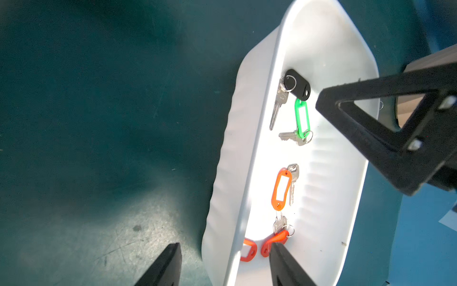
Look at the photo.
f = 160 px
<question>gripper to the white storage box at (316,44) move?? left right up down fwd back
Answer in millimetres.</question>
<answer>72 millimeters right, 102 millimeters up, 86 millimeters forward</answer>
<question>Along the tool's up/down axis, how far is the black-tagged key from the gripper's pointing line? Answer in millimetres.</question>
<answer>65 millimeters up</answer>
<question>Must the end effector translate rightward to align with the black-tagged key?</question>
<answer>yes</answer>
